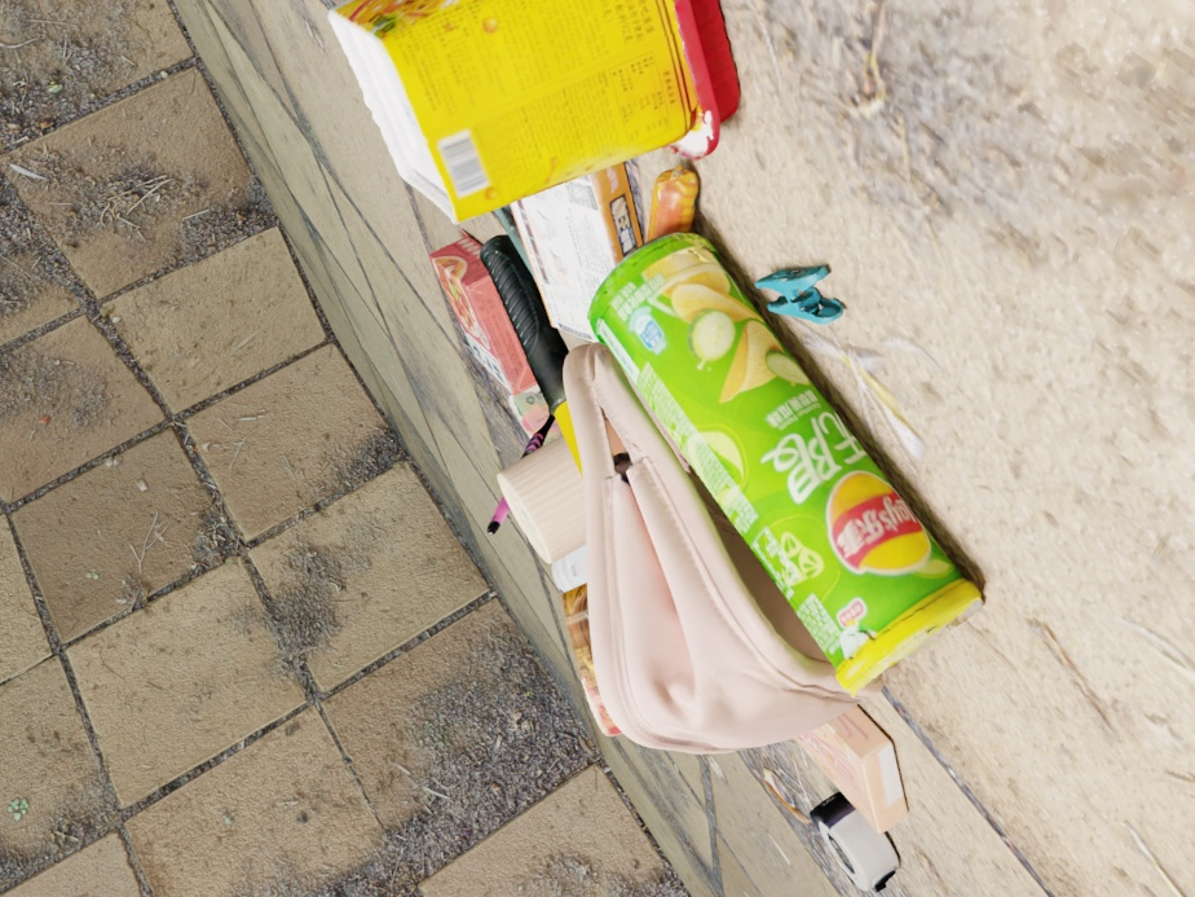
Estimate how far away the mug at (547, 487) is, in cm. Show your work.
Edges: (525, 456), (571, 553)
Actual size parallel to the image plane ≈ 8.1 cm
Apparent size = √((571 - 525)² + (553 - 456)²) = 107 px
Focal length ≈ 1190 px
Distance = focal length · actual size / apparent size = 1190 · 8.1 / 107 = 90.1 cm
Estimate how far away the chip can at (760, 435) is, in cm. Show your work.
Edges: (632, 251), (915, 646)
Actual size parallel to the image plane ≈ 22.0 cm
Apparent size = √((915 - 632)² + (646 - 251)²) = 486 px
Distance = focal length · actual size / apparent size = 1190 · 22.0 / 486 = 53.9 cm
